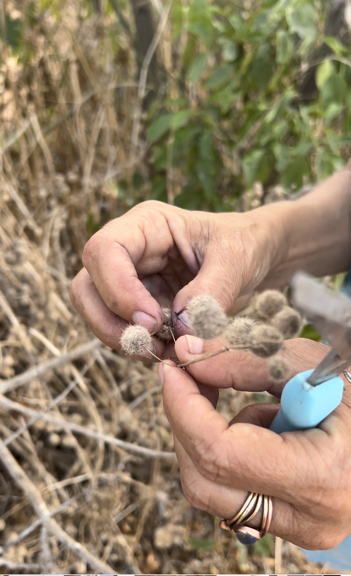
Compute the real length of the stacked ring at x=248, y=516. Report lengths in cm. About 2.5 centimeters.
Any idea how far the stacked ring at x=248, y=516 is from the fuzzy seed pod at x=206, y=317? Report lengths in cm. About 10.0 centimeters.
The stacked ring at x=248, y=516 — how wide is it in reality? Report lengths in cm. About 1.7 centimeters.
Any idea how wide the fuzzy seed pod at x=206, y=317 is? Report lengths in cm. About 2.2 centimeters.
